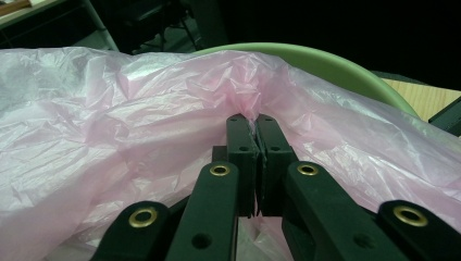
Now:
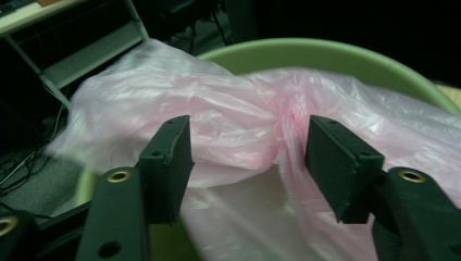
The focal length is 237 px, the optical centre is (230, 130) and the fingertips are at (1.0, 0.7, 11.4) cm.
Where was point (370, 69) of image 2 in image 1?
[328, 68]
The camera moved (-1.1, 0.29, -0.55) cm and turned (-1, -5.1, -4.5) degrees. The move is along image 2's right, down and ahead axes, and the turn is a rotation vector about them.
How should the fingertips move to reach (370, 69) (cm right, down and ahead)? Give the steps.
Same point in image 1: (328, 68)
Lens distortion: small
Without the rotation = (328, 68) rotated by (1, 5.1, 4.5) degrees = (359, 70)
Shift in x = 359 - 370 = -11 px
Pixels from centre = 359 - 230 = 129 px
Depth = (focal length × move right - pixels from centre × move ahead) / shift = (237 × (-1.1) - 129 × (-0.55)) / (-11) = (-260.7 - (-70.95)) / (-11) = -189.75 / (-11) = 17.2 cm
Right of the camera = (x - centre x) × depth / focal length = (370 - 230) × 17.2 / 237 = 10.2 cm
Down from the camera = (y - centre y) × depth / focal length = (69 - 130) × 17.2 / 237 = -4.4 cm
Offset = (right, down, depth) - fingertips = (10.2, -4.4, 17.2) - (1.0, 0.7, 11.4) = (9.2, -5.1, 5.8) cm
Between the fingers? no
